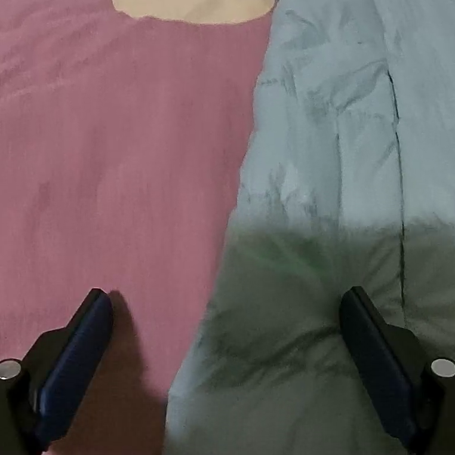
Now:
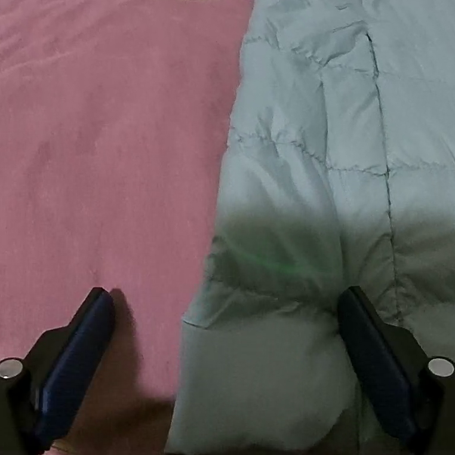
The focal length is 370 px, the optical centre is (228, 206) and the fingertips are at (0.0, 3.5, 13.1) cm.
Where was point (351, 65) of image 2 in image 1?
[370, 111]
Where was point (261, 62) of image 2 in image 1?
[276, 109]
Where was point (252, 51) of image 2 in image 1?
[267, 95]
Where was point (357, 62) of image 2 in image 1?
[377, 107]
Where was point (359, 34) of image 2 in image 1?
[379, 75]
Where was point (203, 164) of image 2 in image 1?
[210, 224]
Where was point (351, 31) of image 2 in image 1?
[371, 72]
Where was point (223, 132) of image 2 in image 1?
[232, 188]
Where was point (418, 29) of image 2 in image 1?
[440, 68]
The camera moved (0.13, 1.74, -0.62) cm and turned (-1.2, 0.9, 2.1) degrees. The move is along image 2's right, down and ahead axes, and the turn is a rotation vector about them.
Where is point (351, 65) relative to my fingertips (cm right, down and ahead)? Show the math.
In image 1: (370, 111)
Lens distortion: too large to triangulate
Depth by eye: about 13.9 cm
Right of the camera: about 5.1 cm
Down from the camera: about -5.8 cm
From the fingertips = (right, down, depth) - fingertips = (5.1, -5.8, 13.9) - (0.0, 3.5, 13.1) = (5.1, -9.3, 0.8) cm
Between the fingers? no
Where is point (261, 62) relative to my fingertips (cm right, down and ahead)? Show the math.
In image 1: (276, 109)
Lens distortion: too large to triangulate
Depth by eye: about 13.6 cm
Right of the camera: about 1.3 cm
Down from the camera: about -5.6 cm
From the fingertips = (right, down, depth) - fingertips = (1.3, -5.6, 13.6) - (0.0, 3.5, 13.1) = (1.3, -9.1, 0.5) cm
Between the fingers? no
